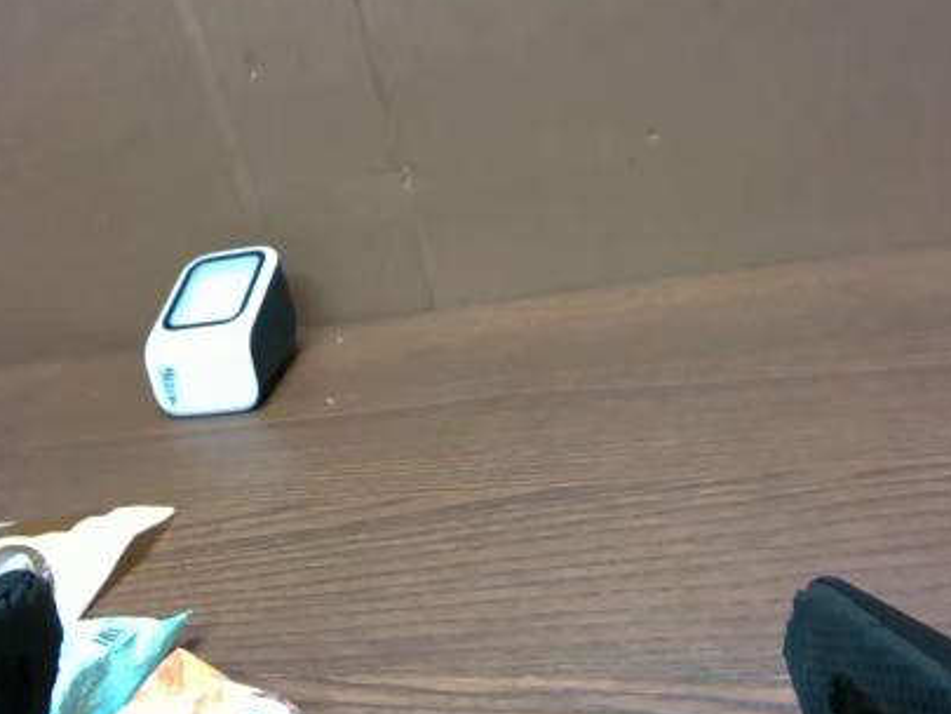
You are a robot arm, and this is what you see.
What is the full left/right, up/down, forward/back move of the jaws toward the teal packet, in centimetres? Answer in JSON. Count right and down and forward as positive.
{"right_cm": -14.2, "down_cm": 19.9, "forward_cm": 17.7}
